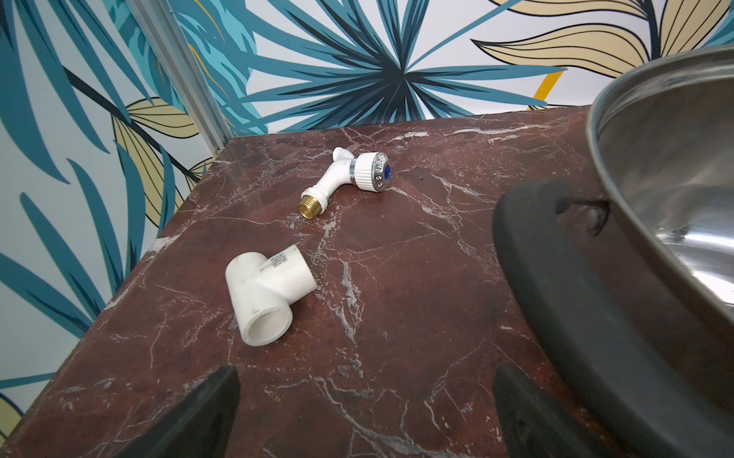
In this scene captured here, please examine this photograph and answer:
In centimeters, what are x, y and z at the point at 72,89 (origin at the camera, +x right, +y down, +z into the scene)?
(-29.7, -13.2, 26.4)

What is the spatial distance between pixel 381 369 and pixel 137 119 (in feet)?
1.31

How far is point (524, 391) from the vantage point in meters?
0.08

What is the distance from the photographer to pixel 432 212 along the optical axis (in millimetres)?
265

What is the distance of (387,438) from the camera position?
0.15 meters

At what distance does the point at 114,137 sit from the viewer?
11.91 inches

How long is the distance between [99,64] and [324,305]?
355 mm

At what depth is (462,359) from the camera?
17.5 cm

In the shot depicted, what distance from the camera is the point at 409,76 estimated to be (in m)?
0.38

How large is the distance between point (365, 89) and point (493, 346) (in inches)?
14.15

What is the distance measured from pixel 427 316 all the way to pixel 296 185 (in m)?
0.21

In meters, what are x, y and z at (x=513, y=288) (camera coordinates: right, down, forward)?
(0.039, 0.015, 0.070)

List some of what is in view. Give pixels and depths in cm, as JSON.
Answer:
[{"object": "tee", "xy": [270, 293], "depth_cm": 18.6}, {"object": "small tap", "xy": [347, 177], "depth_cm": 28.7}]

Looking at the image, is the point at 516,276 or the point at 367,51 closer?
the point at 516,276

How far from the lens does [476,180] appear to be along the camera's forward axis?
0.946 feet

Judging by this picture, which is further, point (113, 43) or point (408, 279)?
point (113, 43)

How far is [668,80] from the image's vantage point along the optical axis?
0.17 metres

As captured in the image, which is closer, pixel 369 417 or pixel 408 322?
pixel 369 417
